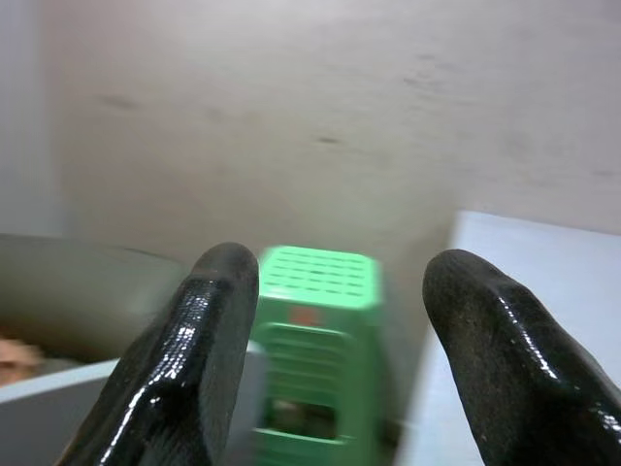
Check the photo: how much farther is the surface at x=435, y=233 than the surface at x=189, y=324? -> 878 millimeters
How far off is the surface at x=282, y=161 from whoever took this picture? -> 1027 millimeters
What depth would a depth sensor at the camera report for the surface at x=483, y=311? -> 73 millimeters
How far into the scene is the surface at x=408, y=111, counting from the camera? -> 888 millimeters
